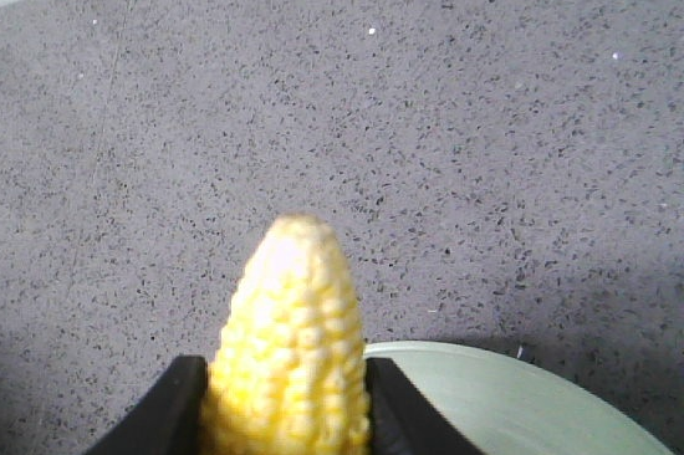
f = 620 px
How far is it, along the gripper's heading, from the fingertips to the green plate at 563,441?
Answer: 49mm
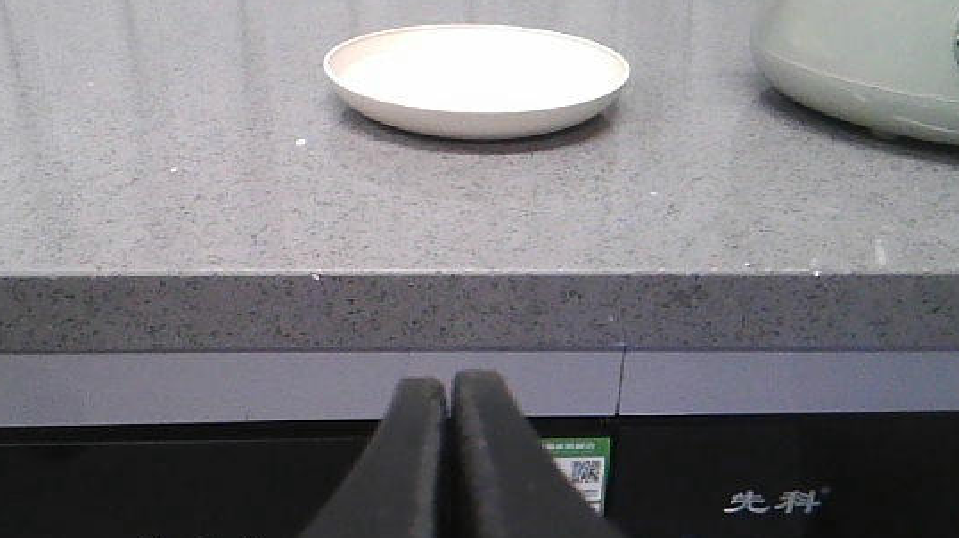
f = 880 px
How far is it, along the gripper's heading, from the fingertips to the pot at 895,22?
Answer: 375mm
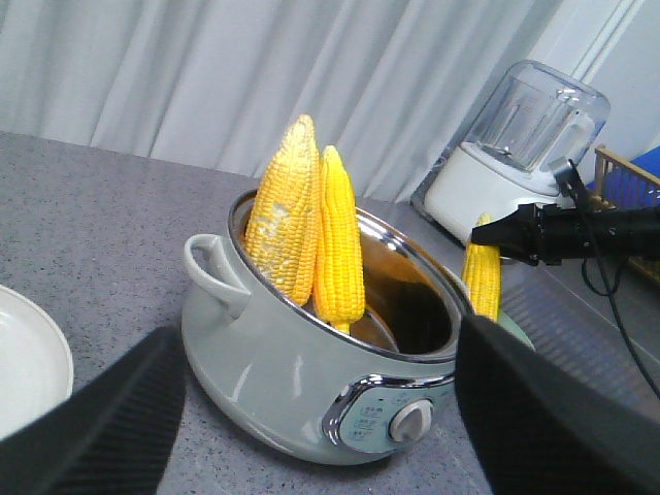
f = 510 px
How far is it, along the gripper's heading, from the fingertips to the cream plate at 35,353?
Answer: 215mm
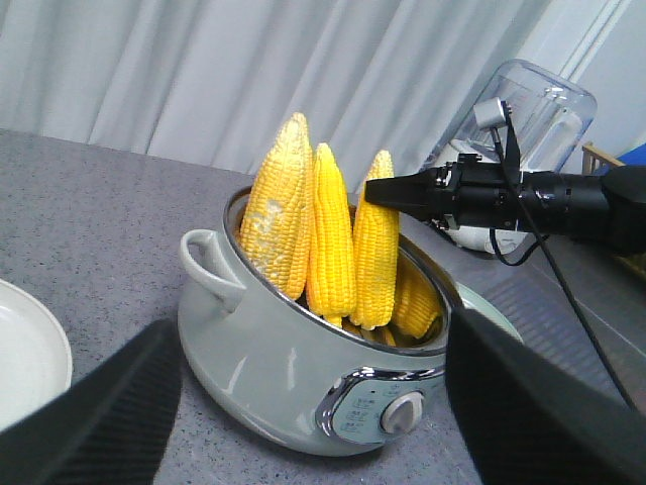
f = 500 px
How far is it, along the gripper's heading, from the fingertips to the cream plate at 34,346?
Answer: 215mm
